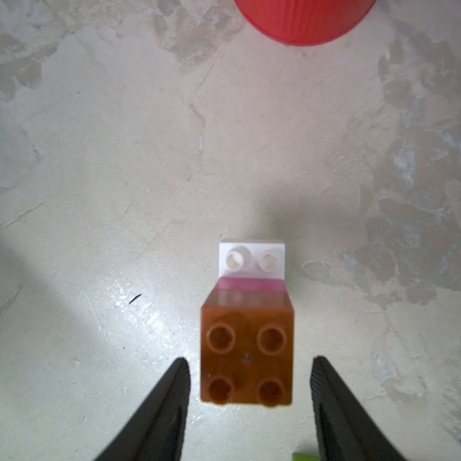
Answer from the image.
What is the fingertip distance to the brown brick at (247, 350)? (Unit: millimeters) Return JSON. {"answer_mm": 16}
